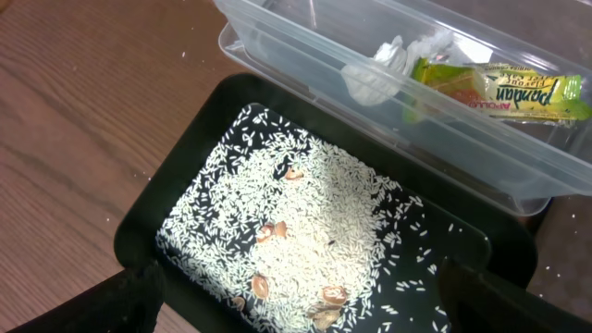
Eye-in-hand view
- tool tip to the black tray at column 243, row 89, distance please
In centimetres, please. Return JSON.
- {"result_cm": 21.2}
